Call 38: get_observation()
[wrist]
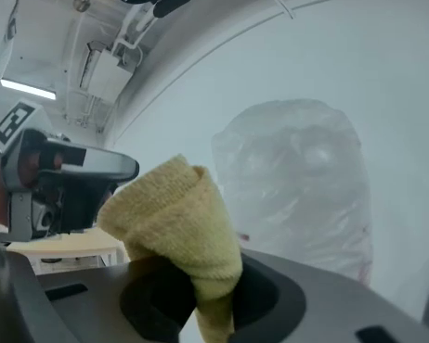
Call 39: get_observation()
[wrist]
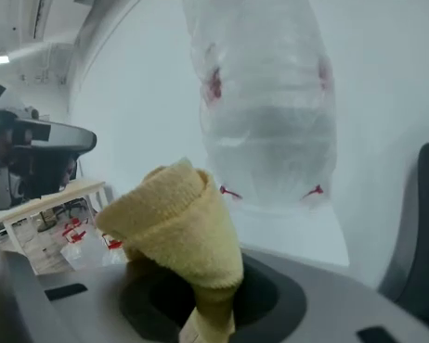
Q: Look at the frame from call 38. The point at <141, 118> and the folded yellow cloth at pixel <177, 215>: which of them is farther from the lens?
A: That would be the point at <141, 118>.
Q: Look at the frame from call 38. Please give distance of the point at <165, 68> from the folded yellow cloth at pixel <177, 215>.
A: Best guess: 61.8 in.
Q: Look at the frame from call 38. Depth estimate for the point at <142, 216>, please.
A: About 2.6 in.
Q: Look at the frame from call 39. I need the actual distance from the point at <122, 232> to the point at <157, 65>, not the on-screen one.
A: Estimated: 31.8 in.
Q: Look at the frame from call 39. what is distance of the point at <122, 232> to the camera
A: Roughly 2.3 in.
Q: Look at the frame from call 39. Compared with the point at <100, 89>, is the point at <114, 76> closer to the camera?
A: Yep.
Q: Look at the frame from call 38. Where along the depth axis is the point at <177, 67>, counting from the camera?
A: Roughly 39.3 in.
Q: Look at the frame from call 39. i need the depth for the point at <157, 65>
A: The camera is 23.2 in from the point at <157, 65>.
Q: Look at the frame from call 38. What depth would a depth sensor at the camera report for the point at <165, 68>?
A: The camera is 46.0 in from the point at <165, 68>.
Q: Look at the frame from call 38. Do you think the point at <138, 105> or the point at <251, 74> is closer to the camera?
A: The closer one is the point at <251, 74>.
